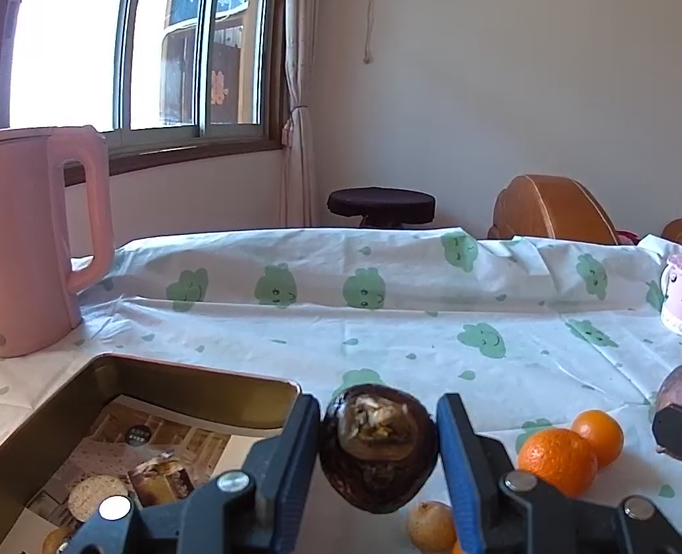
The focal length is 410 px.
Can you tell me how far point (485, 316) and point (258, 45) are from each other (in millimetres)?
2249

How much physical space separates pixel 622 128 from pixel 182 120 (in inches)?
99.05

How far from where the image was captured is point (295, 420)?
0.102 meters

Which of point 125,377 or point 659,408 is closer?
point 659,408

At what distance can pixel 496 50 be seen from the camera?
6.815 ft

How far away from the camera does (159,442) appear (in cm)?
22.1

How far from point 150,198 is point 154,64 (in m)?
0.588

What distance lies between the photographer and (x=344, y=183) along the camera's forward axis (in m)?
2.587

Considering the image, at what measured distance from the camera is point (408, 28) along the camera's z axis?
2185mm

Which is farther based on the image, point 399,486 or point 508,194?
point 508,194

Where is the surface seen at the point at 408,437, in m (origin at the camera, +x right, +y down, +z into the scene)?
(0.018, 0.045, 0.104)

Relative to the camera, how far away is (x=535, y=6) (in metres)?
1.895

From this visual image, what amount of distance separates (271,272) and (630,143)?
260.4cm

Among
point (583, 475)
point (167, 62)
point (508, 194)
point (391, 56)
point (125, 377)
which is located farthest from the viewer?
point (391, 56)

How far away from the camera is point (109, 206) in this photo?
0.354 m

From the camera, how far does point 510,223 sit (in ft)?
5.617

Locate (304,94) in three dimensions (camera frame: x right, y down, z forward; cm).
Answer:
(-23.0, -108.1, 221.0)
